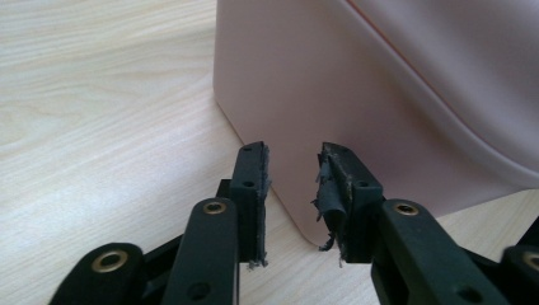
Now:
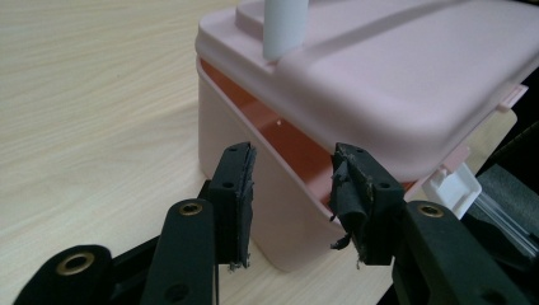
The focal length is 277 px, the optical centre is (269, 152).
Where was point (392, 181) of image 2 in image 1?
on the gripper
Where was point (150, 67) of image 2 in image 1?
out of view
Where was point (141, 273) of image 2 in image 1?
on the gripper
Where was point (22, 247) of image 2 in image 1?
out of view
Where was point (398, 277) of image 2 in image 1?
on the gripper
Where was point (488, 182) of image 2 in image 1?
hidden
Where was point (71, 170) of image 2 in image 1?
[44, 97]
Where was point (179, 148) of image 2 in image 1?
[194, 83]
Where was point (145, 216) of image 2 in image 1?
[140, 168]
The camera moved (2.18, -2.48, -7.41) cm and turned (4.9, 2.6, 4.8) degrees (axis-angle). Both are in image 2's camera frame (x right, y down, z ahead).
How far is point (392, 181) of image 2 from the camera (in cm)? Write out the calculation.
In image 1: it moves with the camera, so can't triangulate
Estimated depth ≈ 8.0 cm
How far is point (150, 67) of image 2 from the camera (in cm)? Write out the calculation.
In image 1: out of view, so can't triangulate
Estimated depth ≈ 34.1 cm
